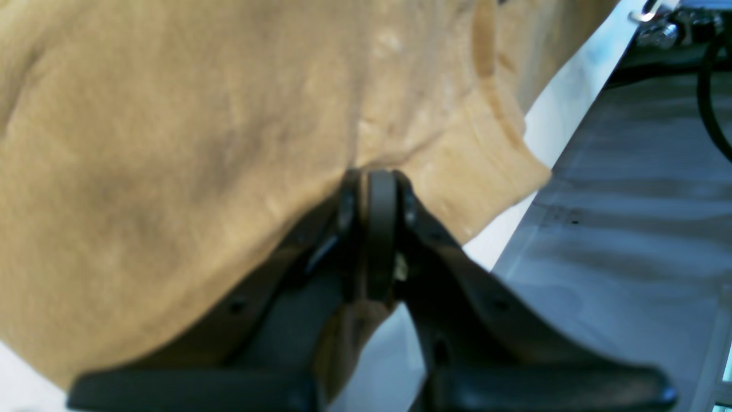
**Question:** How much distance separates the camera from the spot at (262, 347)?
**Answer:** Its depth is about 5.9 cm.

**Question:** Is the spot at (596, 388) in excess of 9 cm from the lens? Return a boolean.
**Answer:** False

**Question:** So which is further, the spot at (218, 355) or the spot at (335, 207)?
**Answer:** The spot at (335, 207) is further away.

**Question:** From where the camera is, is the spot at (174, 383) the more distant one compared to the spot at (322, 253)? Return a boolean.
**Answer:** False

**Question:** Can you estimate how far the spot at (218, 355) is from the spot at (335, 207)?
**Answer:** Approximately 5.8 cm.

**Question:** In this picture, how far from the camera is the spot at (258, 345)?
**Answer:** Around 5.8 cm.

